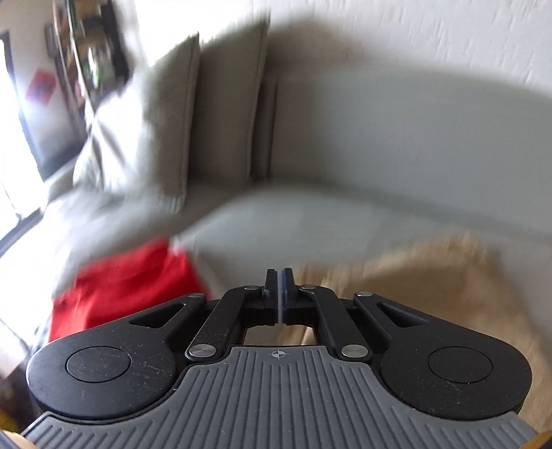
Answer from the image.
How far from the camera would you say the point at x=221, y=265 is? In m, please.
I'd estimate 0.372 m.
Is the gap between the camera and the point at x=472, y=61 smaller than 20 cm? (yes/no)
No
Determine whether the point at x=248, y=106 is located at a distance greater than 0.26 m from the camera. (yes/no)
Yes
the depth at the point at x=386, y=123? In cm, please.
It's 46.6 cm away.
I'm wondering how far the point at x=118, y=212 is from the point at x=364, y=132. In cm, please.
Straight line: 66.2 cm.
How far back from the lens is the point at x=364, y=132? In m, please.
0.501 m or so.
